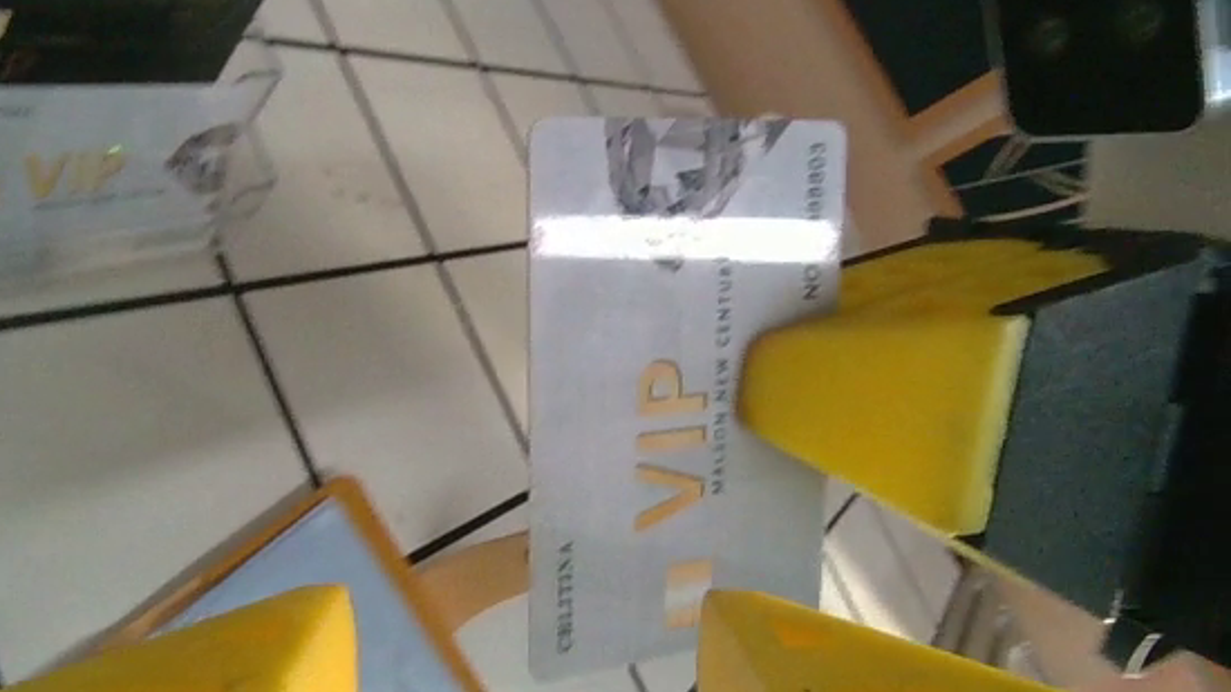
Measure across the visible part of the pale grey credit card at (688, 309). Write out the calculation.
Physical size: about 8.5 cm
Edge pixels: (688, 119), (688, 646)
Size in the image = 646 - 119 = 527 px
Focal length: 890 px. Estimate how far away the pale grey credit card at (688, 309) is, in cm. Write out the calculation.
Depth = focal length * physical size / size in the image = 890 * 8.5 / 527 = 14.4 cm
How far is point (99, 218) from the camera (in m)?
0.235
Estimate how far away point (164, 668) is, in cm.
7.3
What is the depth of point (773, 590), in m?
0.151
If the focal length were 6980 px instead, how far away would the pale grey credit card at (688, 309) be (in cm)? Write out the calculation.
Depth = focal length * physical size / size in the image = 6980 * 8.5 / 527 = 112.6 cm
